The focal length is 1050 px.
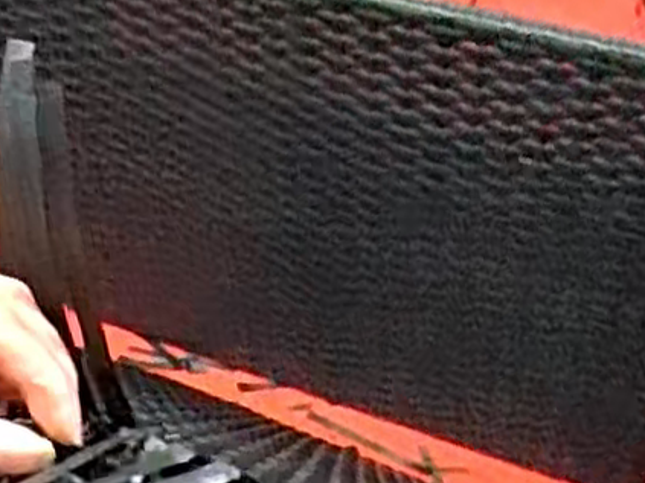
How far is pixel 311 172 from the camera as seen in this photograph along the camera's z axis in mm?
957

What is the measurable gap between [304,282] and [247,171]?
0.141 m

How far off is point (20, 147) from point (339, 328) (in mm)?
397

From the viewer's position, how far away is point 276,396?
45.43 inches

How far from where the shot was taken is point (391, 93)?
802 mm

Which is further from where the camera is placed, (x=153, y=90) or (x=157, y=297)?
(x=157, y=297)

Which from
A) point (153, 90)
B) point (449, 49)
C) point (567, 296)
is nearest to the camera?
point (449, 49)

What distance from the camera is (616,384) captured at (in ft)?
3.076

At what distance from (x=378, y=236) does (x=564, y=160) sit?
0.230 meters

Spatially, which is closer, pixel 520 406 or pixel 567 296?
pixel 567 296

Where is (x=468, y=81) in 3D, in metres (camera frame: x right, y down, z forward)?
(0.107, -0.116, 0.762)

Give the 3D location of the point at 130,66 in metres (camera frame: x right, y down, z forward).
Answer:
(-0.177, -0.161, 0.980)

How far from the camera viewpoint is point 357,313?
1.065 m

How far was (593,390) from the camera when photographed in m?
0.953

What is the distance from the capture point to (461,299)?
0.960 m

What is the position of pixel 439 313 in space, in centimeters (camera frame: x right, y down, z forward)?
(11.2, 6.8, 98.8)

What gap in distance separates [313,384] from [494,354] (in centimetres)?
24.3

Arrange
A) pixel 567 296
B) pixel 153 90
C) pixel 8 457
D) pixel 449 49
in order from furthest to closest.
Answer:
1. pixel 153 90
2. pixel 567 296
3. pixel 449 49
4. pixel 8 457

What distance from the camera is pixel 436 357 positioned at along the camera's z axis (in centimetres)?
103.7

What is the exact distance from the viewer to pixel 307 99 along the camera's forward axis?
85.3 centimetres

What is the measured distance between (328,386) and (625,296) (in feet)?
1.328

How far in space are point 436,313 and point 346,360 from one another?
15.6 cm

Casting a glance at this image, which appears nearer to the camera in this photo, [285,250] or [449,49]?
[449,49]
